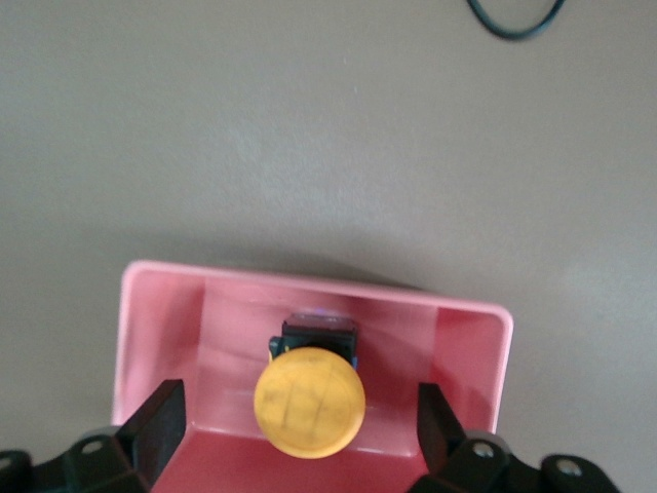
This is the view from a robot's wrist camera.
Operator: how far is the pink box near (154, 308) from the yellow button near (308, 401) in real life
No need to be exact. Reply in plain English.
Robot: About 8 cm, straight-line.
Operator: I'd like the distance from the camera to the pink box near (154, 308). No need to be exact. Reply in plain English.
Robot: 16 cm or so.
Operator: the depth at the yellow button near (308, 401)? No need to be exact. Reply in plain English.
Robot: 13 cm or so.
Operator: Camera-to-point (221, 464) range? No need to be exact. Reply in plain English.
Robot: It's about 20 cm away.
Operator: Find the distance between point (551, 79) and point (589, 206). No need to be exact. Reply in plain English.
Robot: approx 7 cm
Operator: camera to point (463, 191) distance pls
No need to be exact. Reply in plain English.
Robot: Roughly 21 cm from the viewpoint.
